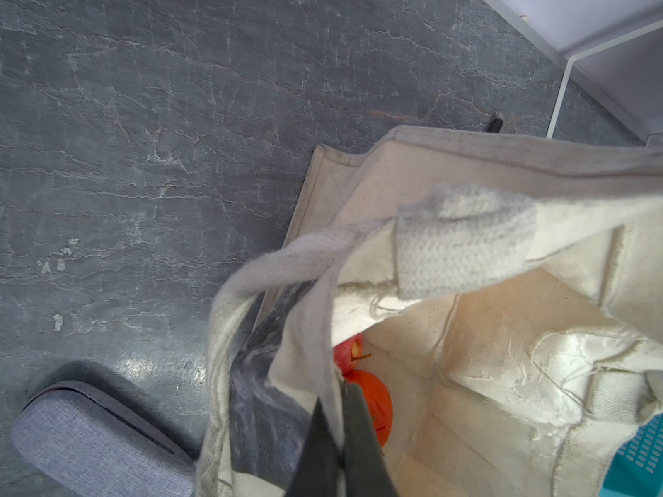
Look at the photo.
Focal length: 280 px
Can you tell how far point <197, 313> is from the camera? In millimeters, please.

287mm

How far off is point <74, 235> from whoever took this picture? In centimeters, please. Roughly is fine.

24cm

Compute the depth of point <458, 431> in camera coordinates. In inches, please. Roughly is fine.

12in

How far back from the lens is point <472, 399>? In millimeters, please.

287mm

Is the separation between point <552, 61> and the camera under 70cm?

Yes

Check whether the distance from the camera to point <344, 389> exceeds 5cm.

Yes

